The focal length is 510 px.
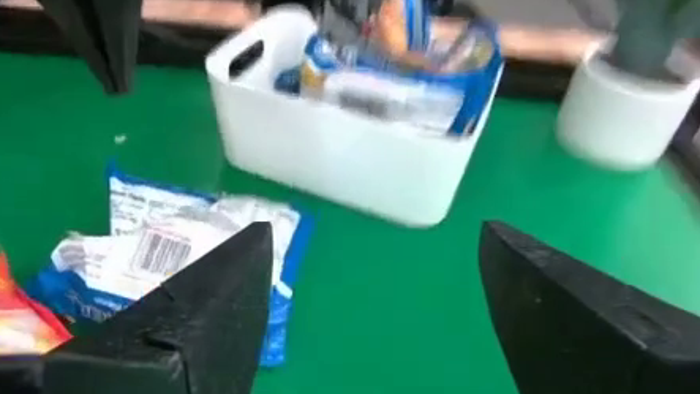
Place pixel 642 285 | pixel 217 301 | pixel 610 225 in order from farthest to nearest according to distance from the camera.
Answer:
pixel 610 225, pixel 642 285, pixel 217 301

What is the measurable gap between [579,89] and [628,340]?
0.42m

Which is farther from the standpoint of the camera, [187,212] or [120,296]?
[187,212]

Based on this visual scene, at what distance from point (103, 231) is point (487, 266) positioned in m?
0.30

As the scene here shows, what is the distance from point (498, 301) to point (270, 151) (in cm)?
28.9

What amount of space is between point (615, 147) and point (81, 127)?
444mm

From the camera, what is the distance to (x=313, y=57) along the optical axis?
0.33 m

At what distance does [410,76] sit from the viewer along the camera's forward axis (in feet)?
1.03

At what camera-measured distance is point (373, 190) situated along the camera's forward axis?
14.03 inches

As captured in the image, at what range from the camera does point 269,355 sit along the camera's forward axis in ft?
0.91

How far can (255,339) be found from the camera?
0.303ft

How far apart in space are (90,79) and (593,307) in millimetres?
505

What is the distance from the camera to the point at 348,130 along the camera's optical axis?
329 mm

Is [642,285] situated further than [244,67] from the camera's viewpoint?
No

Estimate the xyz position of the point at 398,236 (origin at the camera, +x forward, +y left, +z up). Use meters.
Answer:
(0.360, -0.033, -0.027)

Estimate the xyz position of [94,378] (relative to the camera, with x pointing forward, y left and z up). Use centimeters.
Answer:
(4.1, 2.0, -1.4)

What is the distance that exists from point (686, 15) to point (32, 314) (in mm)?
458

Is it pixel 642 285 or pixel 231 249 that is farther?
pixel 642 285

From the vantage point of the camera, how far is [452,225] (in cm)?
37.3

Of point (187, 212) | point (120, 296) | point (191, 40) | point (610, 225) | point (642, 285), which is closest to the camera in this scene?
point (120, 296)

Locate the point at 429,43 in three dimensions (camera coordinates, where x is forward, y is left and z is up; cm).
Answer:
(37.3, -5.8, 11.2)

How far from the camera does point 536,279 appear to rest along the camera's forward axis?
85mm

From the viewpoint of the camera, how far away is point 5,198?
1.147 ft
